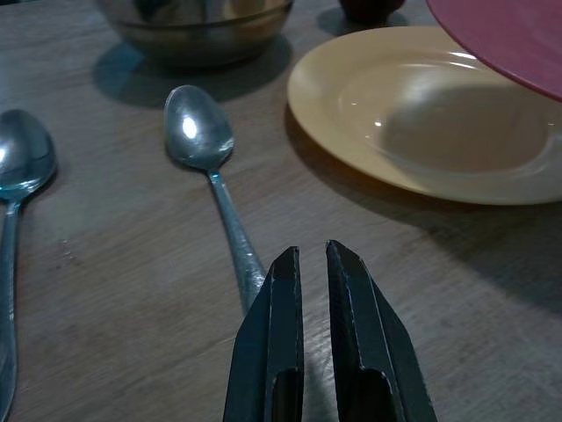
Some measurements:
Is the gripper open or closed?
The gripper's jaws are slightly open, with a narrow gap between the tips.

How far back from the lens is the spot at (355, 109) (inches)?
9

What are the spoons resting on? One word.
Table

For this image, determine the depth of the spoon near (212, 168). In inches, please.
8

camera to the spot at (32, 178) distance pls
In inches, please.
7

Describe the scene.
A dark two-jawed gripper reaches over a wooden surface that holds two metal spoons and a yellow plate. A shiny metal bowl sits at the back, and part of a pink plate shows in the upper right corner. The lighting is dim.

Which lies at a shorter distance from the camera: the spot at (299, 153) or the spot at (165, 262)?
spot at (165, 262)

